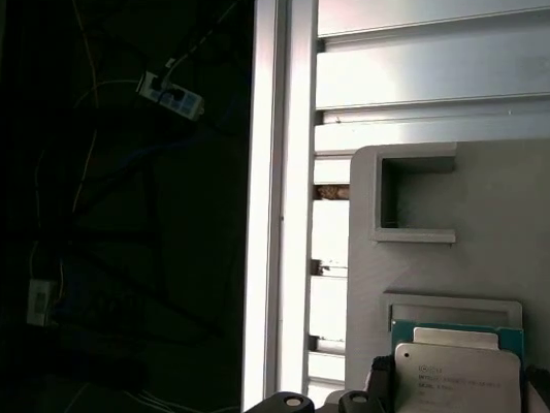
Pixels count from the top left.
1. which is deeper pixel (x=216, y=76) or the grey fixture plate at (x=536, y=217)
pixel (x=216, y=76)
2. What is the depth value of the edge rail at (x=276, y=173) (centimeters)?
20.7 cm
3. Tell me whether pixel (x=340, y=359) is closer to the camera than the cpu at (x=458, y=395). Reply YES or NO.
NO
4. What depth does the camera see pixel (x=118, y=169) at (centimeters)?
120.6 cm
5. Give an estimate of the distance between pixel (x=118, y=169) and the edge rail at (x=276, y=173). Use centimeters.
110.2 cm
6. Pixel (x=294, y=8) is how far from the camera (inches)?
8.3 in
